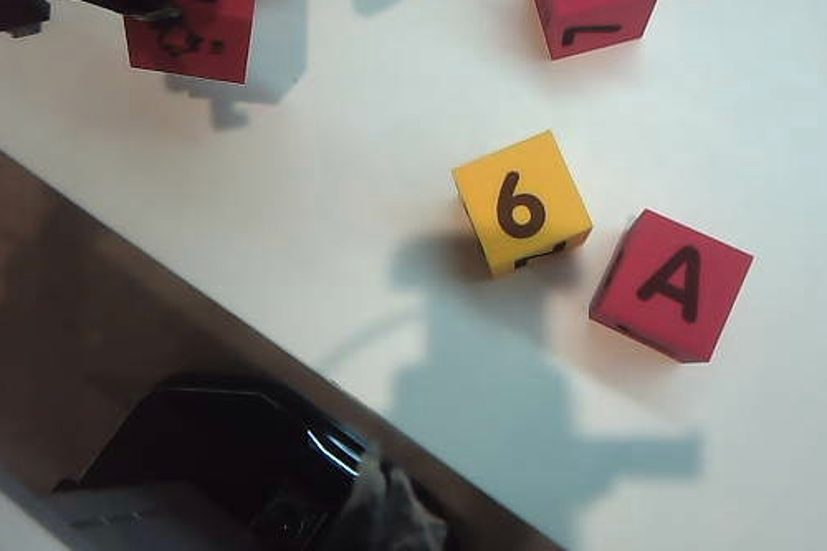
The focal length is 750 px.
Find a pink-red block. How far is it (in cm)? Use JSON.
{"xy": [672, 282], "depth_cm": 32.8}
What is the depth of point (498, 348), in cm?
37.8
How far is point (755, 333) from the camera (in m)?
0.371
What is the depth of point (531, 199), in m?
0.341
